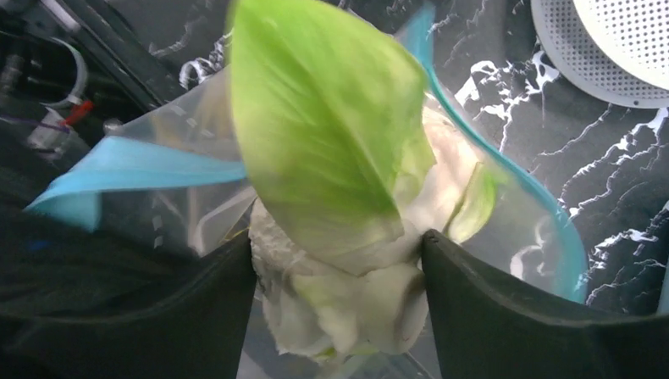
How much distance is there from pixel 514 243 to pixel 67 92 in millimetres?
443

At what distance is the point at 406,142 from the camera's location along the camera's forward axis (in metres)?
0.106

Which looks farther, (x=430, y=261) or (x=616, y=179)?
(x=616, y=179)

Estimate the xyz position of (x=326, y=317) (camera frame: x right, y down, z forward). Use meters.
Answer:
(-0.003, 0.044, 0.125)

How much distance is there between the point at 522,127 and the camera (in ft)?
1.042

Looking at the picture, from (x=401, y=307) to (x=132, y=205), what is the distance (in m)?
0.091

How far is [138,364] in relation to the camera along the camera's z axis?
0.063 metres

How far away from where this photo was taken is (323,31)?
0.079 metres

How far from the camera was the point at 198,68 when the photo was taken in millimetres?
359

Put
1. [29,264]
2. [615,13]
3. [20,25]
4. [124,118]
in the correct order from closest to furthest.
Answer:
1. [29,264]
2. [615,13]
3. [20,25]
4. [124,118]

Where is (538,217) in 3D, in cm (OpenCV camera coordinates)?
(18.3, 2.5, 32.3)

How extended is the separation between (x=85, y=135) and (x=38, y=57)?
86mm

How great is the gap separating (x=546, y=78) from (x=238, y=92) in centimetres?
31.7

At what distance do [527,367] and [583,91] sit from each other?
324mm

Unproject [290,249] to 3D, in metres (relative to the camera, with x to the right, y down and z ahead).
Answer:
(-0.015, 0.020, 0.124)

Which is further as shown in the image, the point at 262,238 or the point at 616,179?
the point at 616,179

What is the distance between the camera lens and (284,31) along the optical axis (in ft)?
0.244

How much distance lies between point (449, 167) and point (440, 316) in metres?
0.053

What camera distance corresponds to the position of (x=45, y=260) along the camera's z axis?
0.074 metres

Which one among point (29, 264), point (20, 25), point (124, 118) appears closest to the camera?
point (29, 264)

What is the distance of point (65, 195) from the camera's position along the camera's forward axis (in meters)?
0.079

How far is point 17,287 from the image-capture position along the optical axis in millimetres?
75

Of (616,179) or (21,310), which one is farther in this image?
(616,179)
